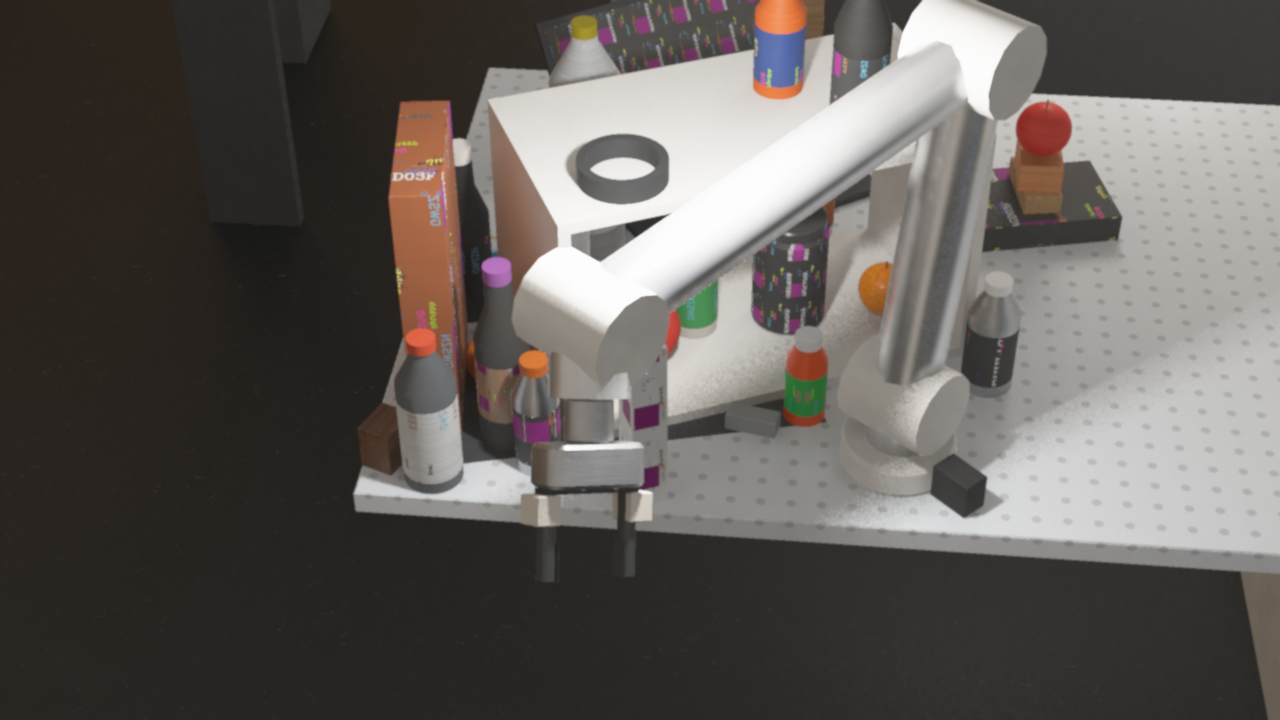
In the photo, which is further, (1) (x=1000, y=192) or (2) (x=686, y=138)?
(1) (x=1000, y=192)

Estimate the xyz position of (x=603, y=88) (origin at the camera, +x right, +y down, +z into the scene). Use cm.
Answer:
(-4.1, -30.1, 216.7)

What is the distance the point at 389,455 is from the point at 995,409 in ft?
2.229

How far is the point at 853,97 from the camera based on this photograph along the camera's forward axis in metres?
1.811

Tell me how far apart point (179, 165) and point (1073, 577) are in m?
2.034

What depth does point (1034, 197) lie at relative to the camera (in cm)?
242.0

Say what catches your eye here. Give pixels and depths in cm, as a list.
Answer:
- bottle [991, 338]: 216.3 cm

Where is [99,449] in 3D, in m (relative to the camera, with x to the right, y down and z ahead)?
(-0.930, 0.154, 3.360)

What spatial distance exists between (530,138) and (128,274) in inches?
73.83

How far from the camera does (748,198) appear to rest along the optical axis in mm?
1760

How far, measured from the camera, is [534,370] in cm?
203.8

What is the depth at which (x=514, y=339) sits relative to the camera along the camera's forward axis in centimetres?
206.6

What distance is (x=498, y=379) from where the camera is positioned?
2088 millimetres

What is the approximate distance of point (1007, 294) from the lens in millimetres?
2145

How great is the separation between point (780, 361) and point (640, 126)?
333 millimetres

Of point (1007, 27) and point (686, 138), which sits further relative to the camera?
point (686, 138)

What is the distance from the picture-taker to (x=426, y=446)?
2.056 metres

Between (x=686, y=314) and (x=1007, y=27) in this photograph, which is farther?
(x=686, y=314)
